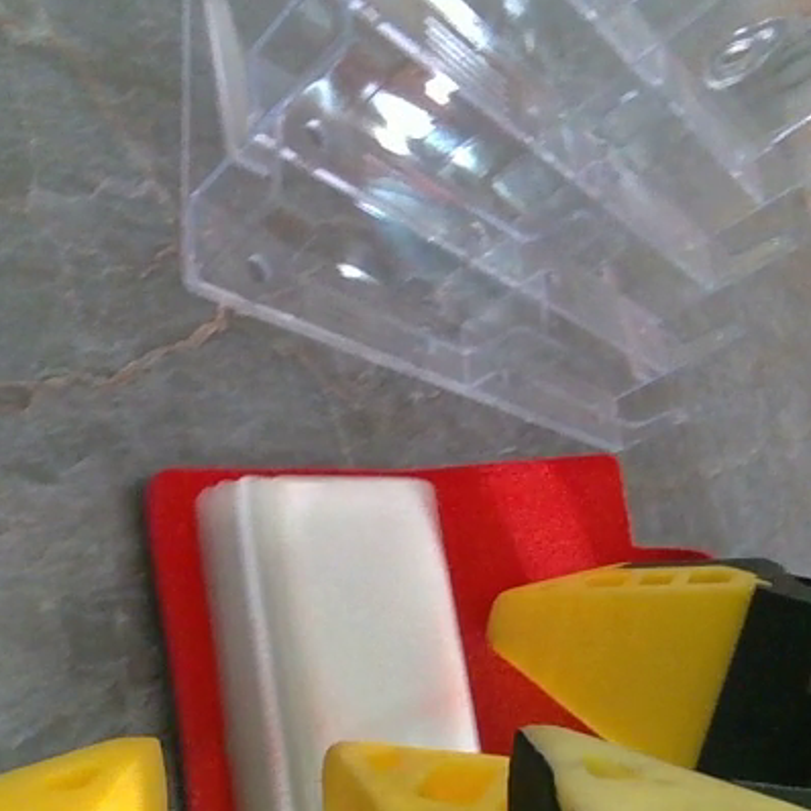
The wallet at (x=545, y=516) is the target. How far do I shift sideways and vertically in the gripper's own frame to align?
right 0.061 m; down 0.044 m
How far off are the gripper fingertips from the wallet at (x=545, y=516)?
0.161 m
